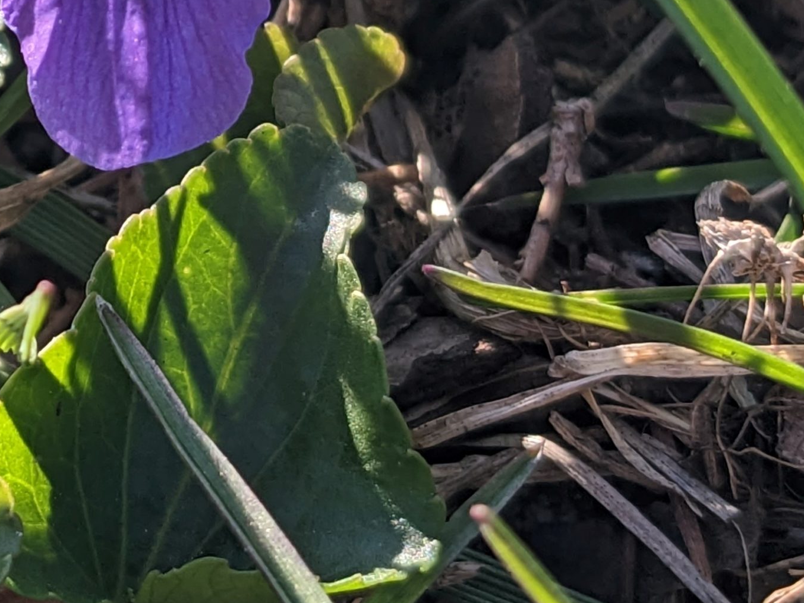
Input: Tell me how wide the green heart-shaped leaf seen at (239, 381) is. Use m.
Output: 0.016
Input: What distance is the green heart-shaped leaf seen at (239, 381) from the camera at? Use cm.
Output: 6.6
